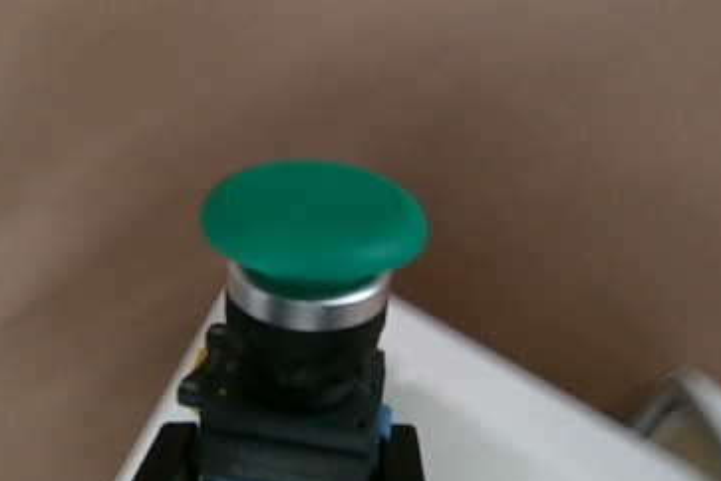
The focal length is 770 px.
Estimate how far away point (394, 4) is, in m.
0.346
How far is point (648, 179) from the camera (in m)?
0.356
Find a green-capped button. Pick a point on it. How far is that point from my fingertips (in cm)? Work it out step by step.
Where the fingertips would meet: pixel (292, 472), depth ≈ 16.4 cm
Green-capped button: pixel (318, 229), depth ≈ 13.0 cm
Forward = object depth - fingertip depth = 13.0 - 16.4 = -3.4 cm
Right of the fingertips ≈ 0.7 cm
Down from the fingertips ≈ -5.3 cm
Total distance = sqrt(forward^2 + right^2 + down^2) = sqrt((-3.4)^2 + 0.7^2 + (-5.3)^2) = 6.3 cm
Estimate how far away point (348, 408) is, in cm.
14.2
